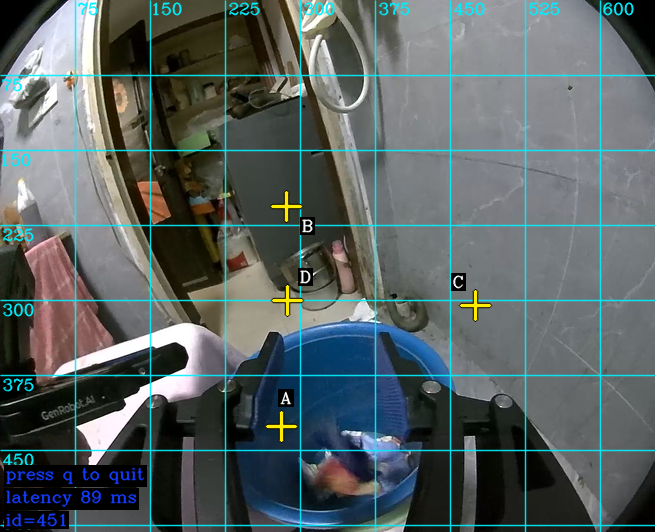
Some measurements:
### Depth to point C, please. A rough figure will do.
Estimated at 0.57 metres.

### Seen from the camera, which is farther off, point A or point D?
Point D is further away.

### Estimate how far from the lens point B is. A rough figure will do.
1.07 metres from the camera.

